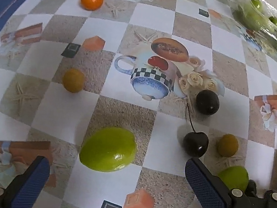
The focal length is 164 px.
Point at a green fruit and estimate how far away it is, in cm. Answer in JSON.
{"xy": [108, 149], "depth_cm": 13.0}
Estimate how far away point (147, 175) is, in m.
0.152
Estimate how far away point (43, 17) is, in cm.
23.7
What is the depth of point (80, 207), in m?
0.141
